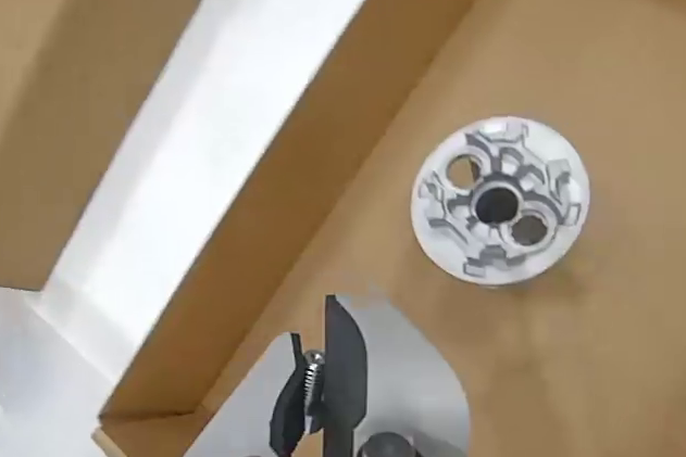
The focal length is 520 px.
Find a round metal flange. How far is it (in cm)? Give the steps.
Location: (498, 203)
Opposite edges: (437, 264), (563, 138)
Apparent size = √((563 - 437)² + (264 - 138)²) = 178 px
True size ≈ 6.1 cm
Distance = focal length · true size / apparent size = 520 · 6.1 / 178 = 17.8 cm
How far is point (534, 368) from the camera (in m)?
0.221
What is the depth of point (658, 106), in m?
0.217
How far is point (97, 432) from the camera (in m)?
0.217
